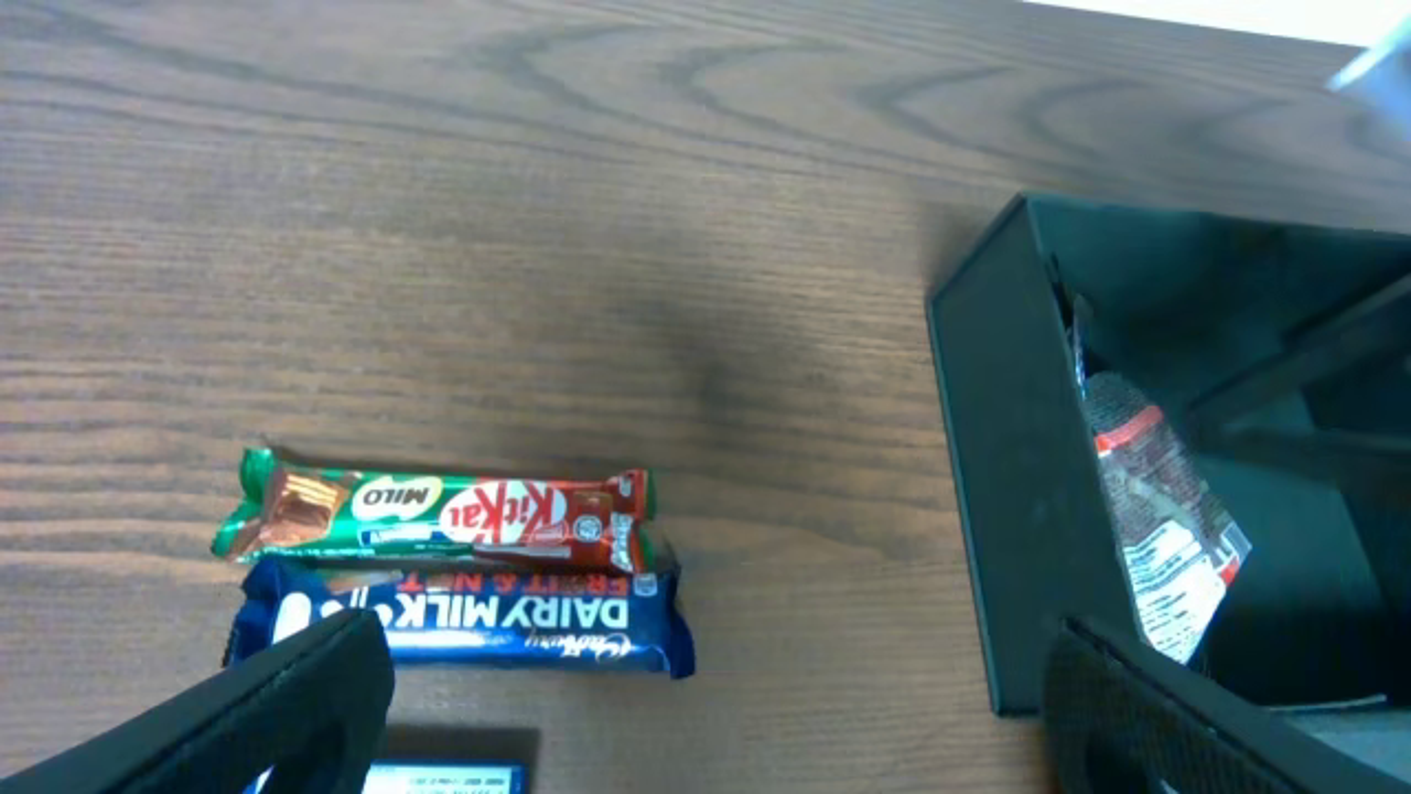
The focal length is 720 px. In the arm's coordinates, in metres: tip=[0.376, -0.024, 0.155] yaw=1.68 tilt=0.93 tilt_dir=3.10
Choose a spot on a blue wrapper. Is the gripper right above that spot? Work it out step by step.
Blue wrapper: at (501, 618)
Where the gripper would land: (613, 712)
Offset right in the picture: about -0.038 m
Offset up in the picture: about 0.025 m
Picture right, in the arm's axes = (cos(yaw), sin(yaw)) = (cos(1.68), sin(1.68)) = (-0.109, 0.994)
Picture up, in the arm's axes = (-sin(yaw), cos(yaw)) = (-0.994, -0.109)
Move = offset right * picture right + offset up * picture up = -0.038 * (-0.109, 0.994) + 0.025 * (-0.994, -0.109) = (-0.021, -0.040) m
New position = tip + move = (0.376, -0.024) + (-0.021, -0.040) = (0.355, -0.064) m
Length of the move = sqrt((-0.021)^2 + (-0.040)^2) = 0.045 m
Lined up (within 0.02 m)? 0.045 >= 0.02, so no
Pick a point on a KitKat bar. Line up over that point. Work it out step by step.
KitKat bar: at (320, 510)
Where the gripper would land: (613, 712)
Offset right in the picture: about -0.099 m
Offset up in the picture: about 0.057 m
Picture right, in the arm's axes = (cos(yaw), sin(yaw)) = (cos(1.68), sin(1.68)) = (-0.109, 0.994)
Picture up, in the arm's axes = (-sin(yaw), cos(yaw)) = (-0.994, -0.109)
Move = offset right * picture right + offset up * picture up = -0.099 * (-0.109, 0.994) + 0.057 * (-0.994, -0.109) = (-0.046, -0.105) m
New position = tip + move = (0.376, -0.024) + (-0.046, -0.105) = (0.330, -0.129) m
Length of the move = sqrt((-0.046)^2 + (-0.105)^2) = 0.115 m
Lined up already (within 0.02 m)? 0.115 >= 0.02, so no
